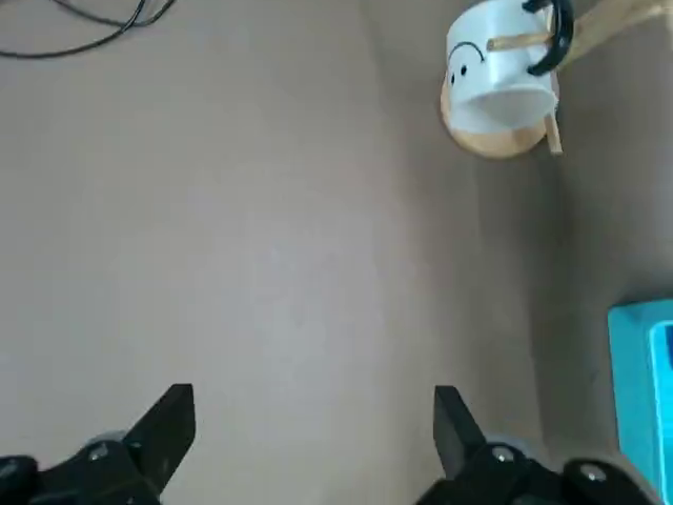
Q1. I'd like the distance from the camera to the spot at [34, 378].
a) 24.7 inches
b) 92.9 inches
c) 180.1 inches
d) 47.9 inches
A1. a) 24.7 inches

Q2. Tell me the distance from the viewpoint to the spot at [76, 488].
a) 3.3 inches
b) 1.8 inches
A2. a) 3.3 inches

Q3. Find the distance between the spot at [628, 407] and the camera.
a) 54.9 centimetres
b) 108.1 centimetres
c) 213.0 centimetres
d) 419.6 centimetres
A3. a) 54.9 centimetres

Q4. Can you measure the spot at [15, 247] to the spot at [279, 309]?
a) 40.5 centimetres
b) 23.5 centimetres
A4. a) 40.5 centimetres

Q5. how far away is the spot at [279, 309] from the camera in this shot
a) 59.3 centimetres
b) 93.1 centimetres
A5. a) 59.3 centimetres

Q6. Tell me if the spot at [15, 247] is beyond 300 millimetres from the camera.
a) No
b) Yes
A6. b) Yes

